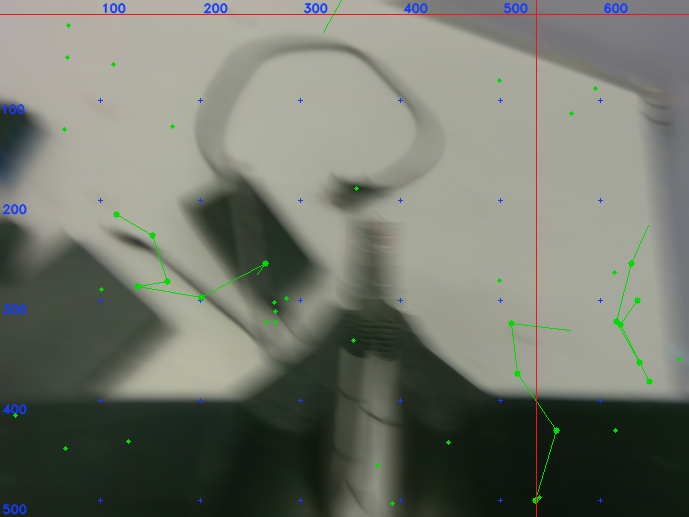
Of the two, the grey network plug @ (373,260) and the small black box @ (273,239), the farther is the small black box.
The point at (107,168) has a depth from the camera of forty-three centimetres.
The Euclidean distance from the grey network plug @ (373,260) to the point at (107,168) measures thirty-seven centimetres.
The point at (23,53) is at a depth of forty-five centimetres.
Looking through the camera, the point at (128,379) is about thirty-seven centimetres away.
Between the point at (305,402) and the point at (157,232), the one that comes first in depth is the point at (305,402).
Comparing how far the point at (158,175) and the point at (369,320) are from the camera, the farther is the point at (158,175).
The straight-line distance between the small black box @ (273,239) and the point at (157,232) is eleven centimetres.
